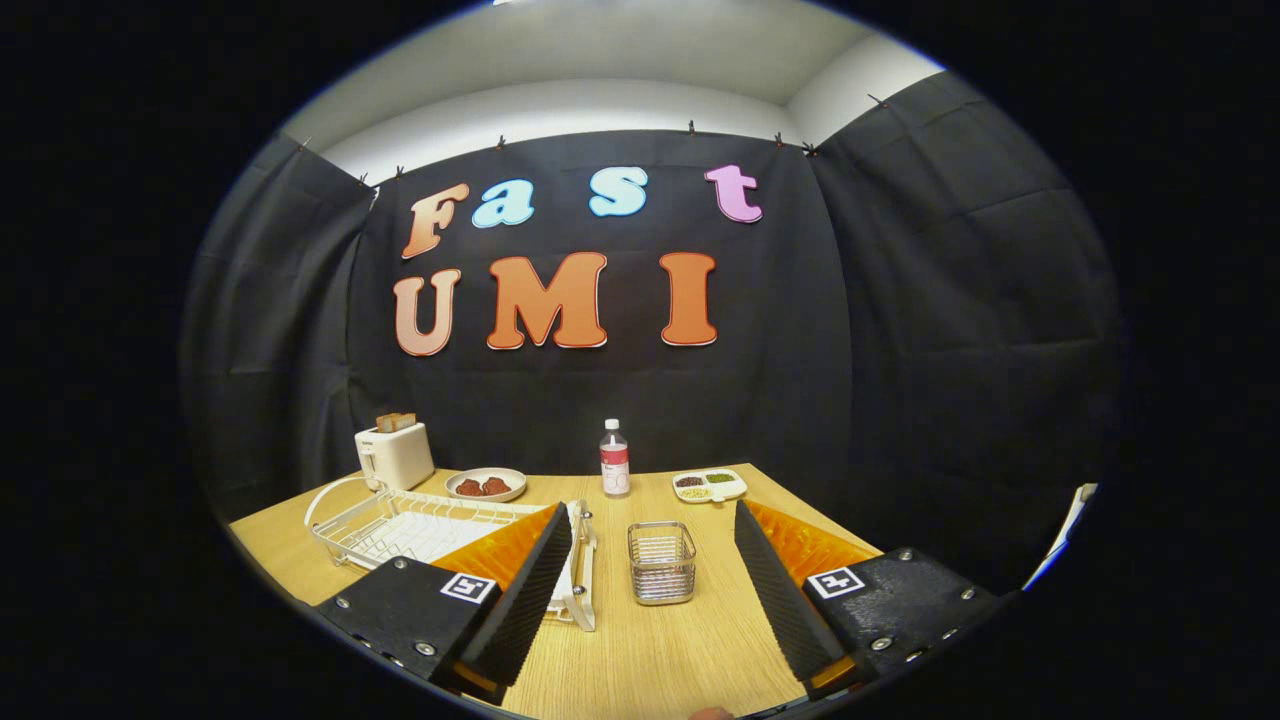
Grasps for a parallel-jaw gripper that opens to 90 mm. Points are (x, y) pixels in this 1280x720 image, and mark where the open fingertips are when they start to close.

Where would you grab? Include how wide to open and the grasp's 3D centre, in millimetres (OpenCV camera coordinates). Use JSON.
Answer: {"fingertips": [[625, 566], [699, 560]], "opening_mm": 90, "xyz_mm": [15, 265, 332]}

